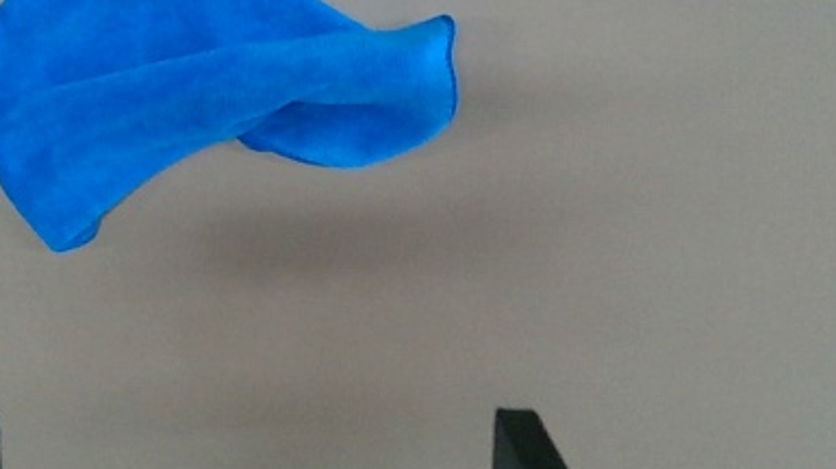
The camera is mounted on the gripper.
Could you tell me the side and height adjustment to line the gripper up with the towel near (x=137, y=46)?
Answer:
left 8.9 cm and up 6.4 cm
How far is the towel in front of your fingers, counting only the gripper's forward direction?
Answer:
about 35.2 cm
